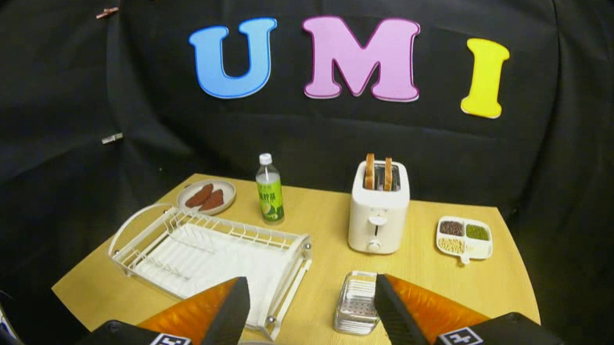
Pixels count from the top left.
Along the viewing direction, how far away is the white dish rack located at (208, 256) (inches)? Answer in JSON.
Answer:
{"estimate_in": 21.0}
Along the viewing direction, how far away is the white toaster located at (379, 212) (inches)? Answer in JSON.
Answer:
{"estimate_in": 18.8}
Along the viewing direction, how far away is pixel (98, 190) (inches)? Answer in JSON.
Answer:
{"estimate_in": 32.5}
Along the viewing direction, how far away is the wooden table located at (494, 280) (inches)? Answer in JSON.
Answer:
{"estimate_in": 15.5}
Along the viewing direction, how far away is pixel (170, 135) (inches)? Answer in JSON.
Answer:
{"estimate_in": 38.2}
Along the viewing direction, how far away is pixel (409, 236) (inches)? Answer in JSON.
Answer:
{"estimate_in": 22.7}
